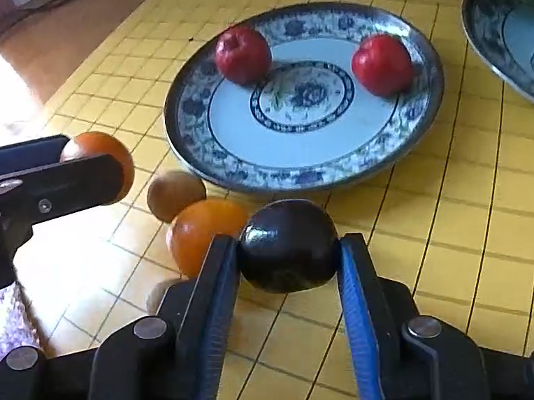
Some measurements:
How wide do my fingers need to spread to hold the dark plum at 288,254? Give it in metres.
About 0.028 m.
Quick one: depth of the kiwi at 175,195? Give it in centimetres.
18.6 cm or so.
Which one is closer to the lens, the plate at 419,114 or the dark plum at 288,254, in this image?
That's the dark plum.
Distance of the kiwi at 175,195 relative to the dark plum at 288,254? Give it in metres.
About 0.091 m.
